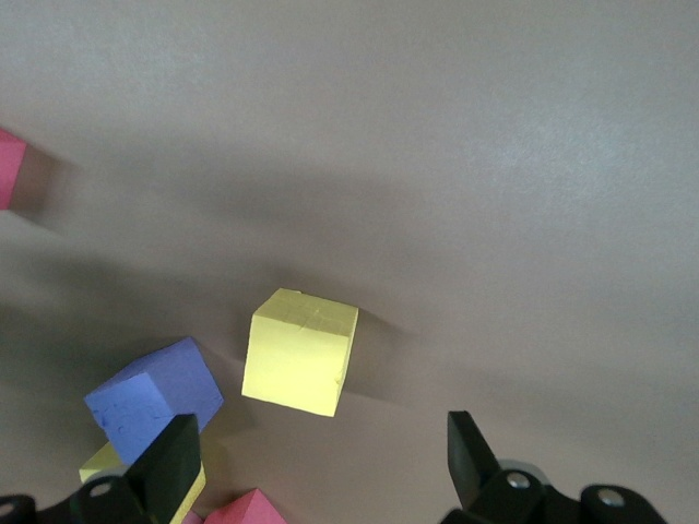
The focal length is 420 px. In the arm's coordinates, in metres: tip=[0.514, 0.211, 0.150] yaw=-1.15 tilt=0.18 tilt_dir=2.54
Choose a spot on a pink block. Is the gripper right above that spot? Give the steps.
Pink block: at (251, 508)
Going straight down, the gripper lands at: (367, 300)
Gap right in the image ≈ -0.094 m
Gap up in the image ≈ -0.178 m
Image right, in the arm's axes = (cos(yaw), sin(yaw)) = (cos(-1.15), sin(-1.15)) = (0.408, -0.913)
Image up, in the arm's axes = (-sin(yaw), cos(yaw)) = (0.913, 0.408)
Move = gap right * image right + gap up * image up = -0.094 * (0.408, -0.913) + (-0.178) * (0.913, 0.408) = (-0.201, 0.013) m
Goal = tip + move = (0.514, 0.211) + (-0.201, 0.013) = (0.313, 0.224) m
Length of the move = sqrt((-0.201)^2 + 0.013^2) = 0.201 m
Lined up (within 0.02 m)? 0.201 >= 0.02, so no
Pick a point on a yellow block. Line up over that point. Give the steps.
Yellow block: at (301, 333)
Going straight down, the gripper lands at: (367, 300)
Gap right in the image ≈ -0.035 m
Gap up in the image ≈ -0.005 m
Image right, in the arm's axes = (cos(yaw), sin(yaw)) = (cos(-1.15), sin(-1.15)) = (0.408, -0.913)
Image up, in the arm's axes = (-sin(yaw), cos(yaw)) = (0.913, 0.408)
Move = gap right * image right + gap up * image up = -0.035 * (0.408, -0.913) + (-0.005) * (0.913, 0.408) = (-0.019, 0.030) m
Goal = tip + move = (0.514, 0.211) + (-0.019, 0.030) = (0.495, 0.241) m
Length of the move = sqrt((-0.019)^2 + 0.030^2) = 0.036 m
Lined up to begin with (within 0.02 m)? 0.036 >= 0.02, so no
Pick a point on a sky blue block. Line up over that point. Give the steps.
Sky blue block: at (166, 384)
Going straight down, the gripper lands at: (367, 300)
Gap right in the image ≈ -0.137 m
Gap up in the image ≈ -0.052 m
Image right, in the arm's axes = (cos(yaw), sin(yaw)) = (cos(-1.15), sin(-1.15)) = (0.408, -0.913)
Image up, in the arm's axes = (-sin(yaw), cos(yaw)) = (0.913, 0.408)
Move = gap right * image right + gap up * image up = -0.137 * (0.408, -0.913) + (-0.052) * (0.913, 0.408) = (-0.103, 0.104) m
Goal = tip + move = (0.514, 0.211) + (-0.103, 0.104) = (0.411, 0.315) m
Length of the move = sqrt((-0.103)^2 + 0.104^2) = 0.146 m
Lined up to begin with (within 0.02 m)? 0.146 >= 0.02, so no
